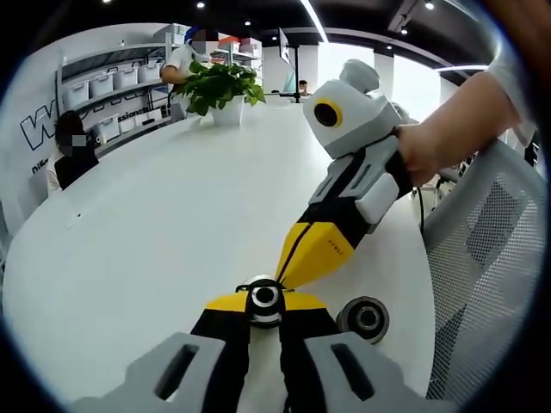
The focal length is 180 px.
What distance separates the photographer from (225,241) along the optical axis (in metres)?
0.19

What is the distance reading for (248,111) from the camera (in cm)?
103.2

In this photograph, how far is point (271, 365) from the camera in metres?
0.10

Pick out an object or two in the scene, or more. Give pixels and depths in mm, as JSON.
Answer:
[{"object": "smaller bright metal wheel", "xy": [264, 295], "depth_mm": 124}]

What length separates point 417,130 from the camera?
0.389 feet

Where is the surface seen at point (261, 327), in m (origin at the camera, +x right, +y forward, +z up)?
(-0.008, 0.118, -0.090)

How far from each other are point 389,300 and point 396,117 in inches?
6.34

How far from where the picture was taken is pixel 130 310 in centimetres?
11.6

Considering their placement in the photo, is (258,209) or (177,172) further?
(177,172)

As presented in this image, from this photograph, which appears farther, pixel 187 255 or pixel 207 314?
pixel 187 255

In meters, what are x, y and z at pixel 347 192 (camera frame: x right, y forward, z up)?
(0.049, 0.113, 0.011)

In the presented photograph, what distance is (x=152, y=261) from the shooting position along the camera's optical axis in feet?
0.55

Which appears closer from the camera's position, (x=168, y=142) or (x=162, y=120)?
(x=168, y=142)

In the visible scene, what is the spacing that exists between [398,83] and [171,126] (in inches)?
216.52

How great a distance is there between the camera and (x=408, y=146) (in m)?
0.12

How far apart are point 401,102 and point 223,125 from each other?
5.31 metres

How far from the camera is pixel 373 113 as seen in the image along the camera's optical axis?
0.11m

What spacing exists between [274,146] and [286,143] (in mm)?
43
